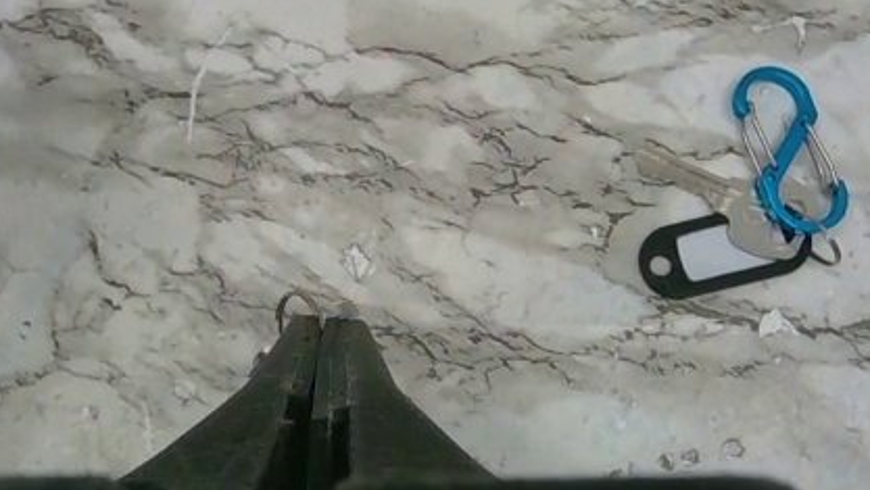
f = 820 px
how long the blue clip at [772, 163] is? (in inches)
Roughly 2.0 in

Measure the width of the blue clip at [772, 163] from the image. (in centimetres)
Roughly 1.9 cm

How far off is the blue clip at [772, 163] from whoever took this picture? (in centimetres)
Roughly 23.3 cm

